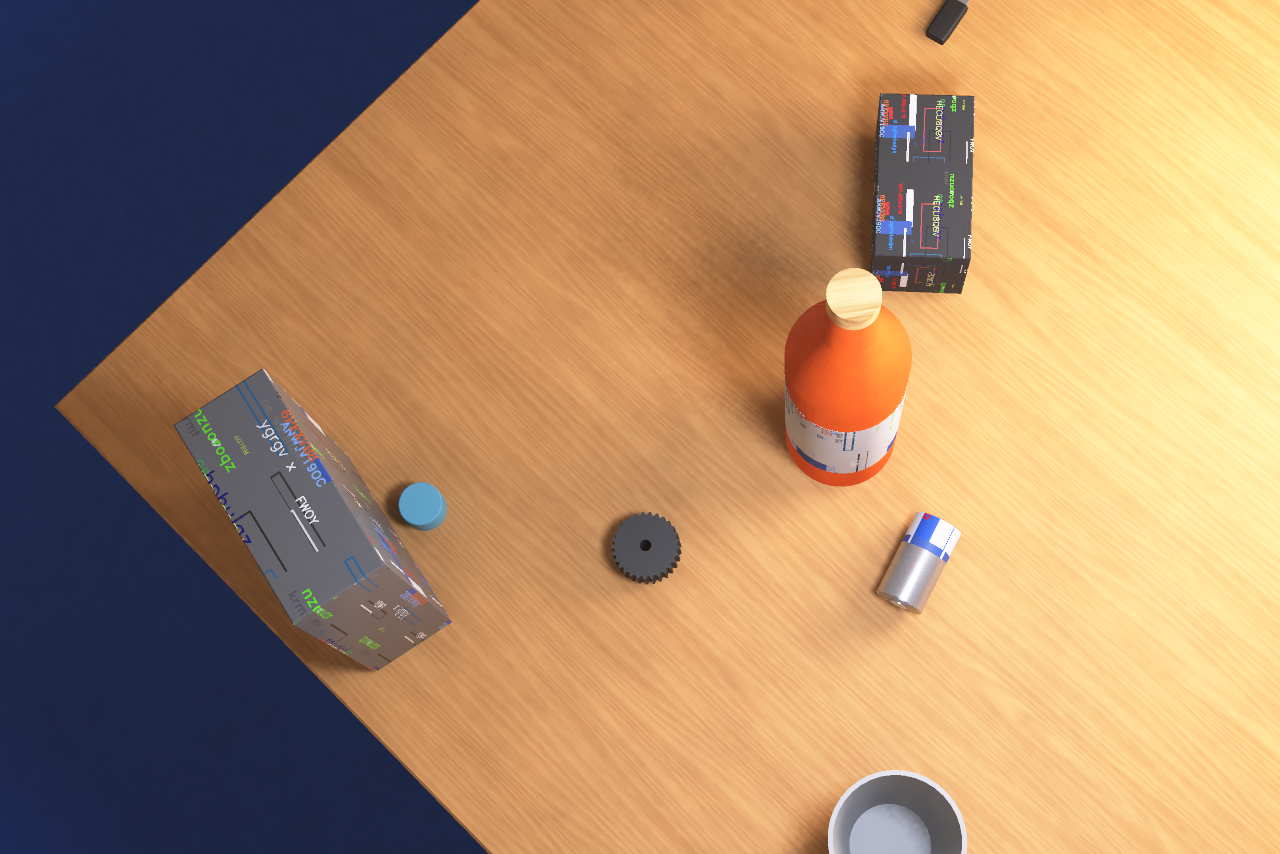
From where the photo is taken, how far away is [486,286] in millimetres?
1342

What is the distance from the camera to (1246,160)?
4.332ft

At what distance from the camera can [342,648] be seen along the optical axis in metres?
1.173

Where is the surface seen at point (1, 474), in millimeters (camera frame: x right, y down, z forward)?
(-737, 55, 2153)

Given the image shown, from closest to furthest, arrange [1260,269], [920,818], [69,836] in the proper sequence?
1. [920,818]
2. [1260,269]
3. [69,836]

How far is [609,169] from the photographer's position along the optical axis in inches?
53.43

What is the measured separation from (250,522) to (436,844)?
1006mm

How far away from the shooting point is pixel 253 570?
4.273 ft

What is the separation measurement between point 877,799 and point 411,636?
1.068 feet

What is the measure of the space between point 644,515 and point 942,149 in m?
0.320

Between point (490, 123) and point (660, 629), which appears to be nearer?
point (660, 629)

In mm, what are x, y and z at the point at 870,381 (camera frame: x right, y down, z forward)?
(134, -26, 1082)

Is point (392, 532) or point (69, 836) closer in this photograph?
point (392, 532)

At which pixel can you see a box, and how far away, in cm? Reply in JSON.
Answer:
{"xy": [923, 192], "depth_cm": 125.5}

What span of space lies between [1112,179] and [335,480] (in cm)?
59.9

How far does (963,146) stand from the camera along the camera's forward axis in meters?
1.261

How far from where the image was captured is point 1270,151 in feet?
4.333

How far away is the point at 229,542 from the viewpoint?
1309 millimetres
